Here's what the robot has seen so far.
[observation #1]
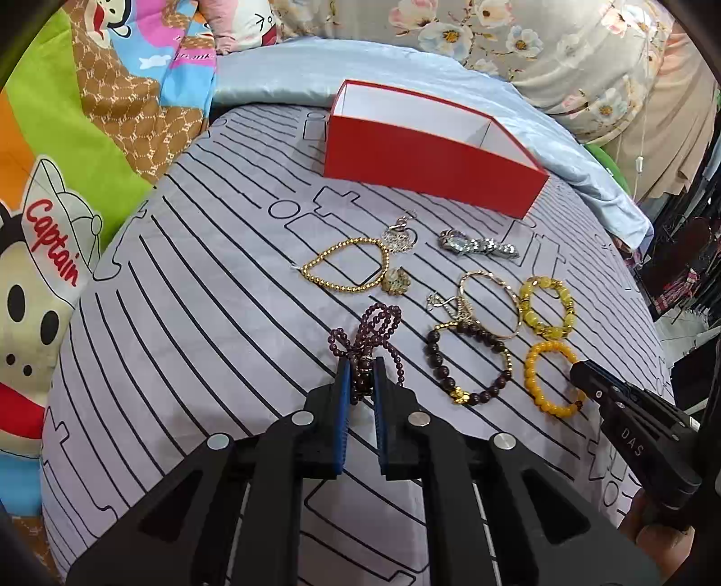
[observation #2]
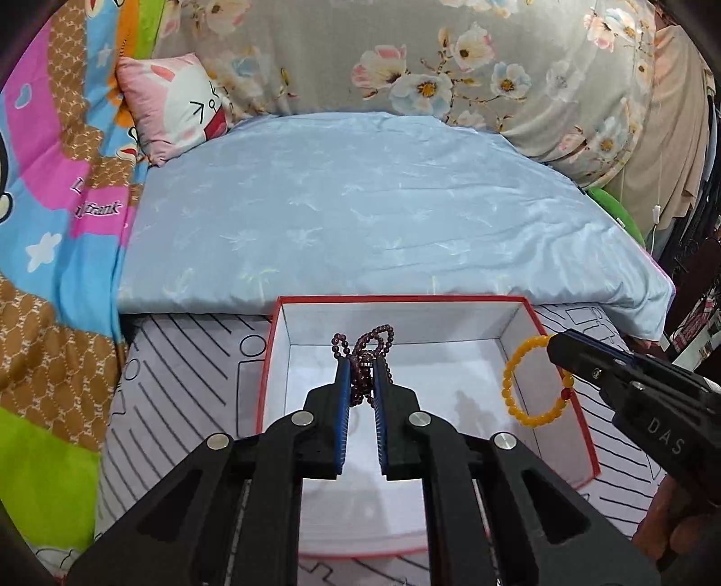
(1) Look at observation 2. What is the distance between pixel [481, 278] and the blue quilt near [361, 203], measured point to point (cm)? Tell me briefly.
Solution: distance from pixel [481, 278] to the blue quilt near [361, 203] is roughly 20.2 centimeters
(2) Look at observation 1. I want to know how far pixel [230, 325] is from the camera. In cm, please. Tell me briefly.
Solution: The camera sees pixel [230, 325] at a depth of 15.1 centimeters.
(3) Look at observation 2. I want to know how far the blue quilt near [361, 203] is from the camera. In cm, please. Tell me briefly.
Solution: Relative to the camera, the blue quilt near [361, 203] sits at a depth of 39.0 centimeters.
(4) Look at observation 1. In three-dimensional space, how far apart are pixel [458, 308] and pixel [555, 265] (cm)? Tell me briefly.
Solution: From pixel [458, 308] to pixel [555, 265] it is 15.4 centimeters.
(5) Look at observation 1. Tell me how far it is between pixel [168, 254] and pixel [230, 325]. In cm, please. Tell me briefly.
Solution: Between pixel [168, 254] and pixel [230, 325], the distance is 8.0 centimeters.
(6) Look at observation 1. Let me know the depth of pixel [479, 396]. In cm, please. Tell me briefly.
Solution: From where the picture was taken, pixel [479, 396] is about 14.8 centimeters away.
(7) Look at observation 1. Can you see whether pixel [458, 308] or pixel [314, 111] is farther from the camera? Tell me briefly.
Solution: Of pixel [458, 308] and pixel [314, 111], the camera is farther from pixel [314, 111].
